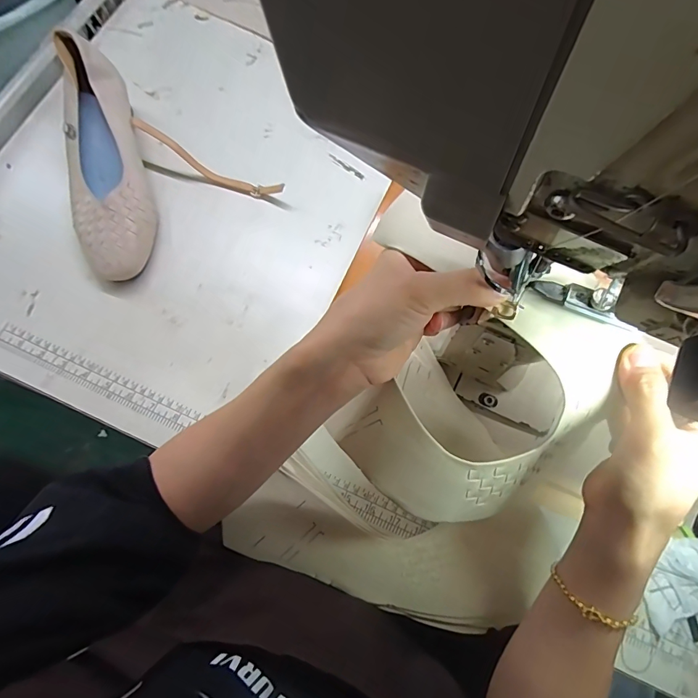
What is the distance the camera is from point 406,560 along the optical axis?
0.34m

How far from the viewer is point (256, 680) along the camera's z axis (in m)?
0.21

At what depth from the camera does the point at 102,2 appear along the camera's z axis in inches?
22.33

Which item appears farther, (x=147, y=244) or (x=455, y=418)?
(x=147, y=244)

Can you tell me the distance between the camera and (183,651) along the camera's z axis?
0.21m

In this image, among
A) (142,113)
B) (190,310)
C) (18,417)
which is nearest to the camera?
(190,310)

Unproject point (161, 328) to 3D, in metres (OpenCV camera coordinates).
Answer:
(-0.186, -0.018, 0.443)

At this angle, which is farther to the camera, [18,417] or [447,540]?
[18,417]

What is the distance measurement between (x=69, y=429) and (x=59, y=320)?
1.02 m

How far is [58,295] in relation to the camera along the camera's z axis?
0.46 metres

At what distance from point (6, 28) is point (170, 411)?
461mm

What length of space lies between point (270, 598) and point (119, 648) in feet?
0.36

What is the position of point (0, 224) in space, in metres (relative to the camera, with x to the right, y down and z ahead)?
(-0.366, -0.126, 0.494)

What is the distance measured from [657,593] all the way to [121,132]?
67.8 cm

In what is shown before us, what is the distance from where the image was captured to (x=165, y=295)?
45.4 centimetres

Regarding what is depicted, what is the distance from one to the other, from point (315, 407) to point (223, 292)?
24.0cm

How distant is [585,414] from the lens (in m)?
0.23

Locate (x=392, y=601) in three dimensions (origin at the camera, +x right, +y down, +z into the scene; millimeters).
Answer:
(38, 219, 338)

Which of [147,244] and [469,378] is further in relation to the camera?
[147,244]

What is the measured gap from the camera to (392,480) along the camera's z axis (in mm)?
268

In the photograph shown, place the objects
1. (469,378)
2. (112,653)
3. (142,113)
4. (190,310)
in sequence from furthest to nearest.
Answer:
(142,113), (190,310), (469,378), (112,653)

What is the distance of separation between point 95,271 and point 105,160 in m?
0.13

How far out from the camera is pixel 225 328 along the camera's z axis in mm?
445
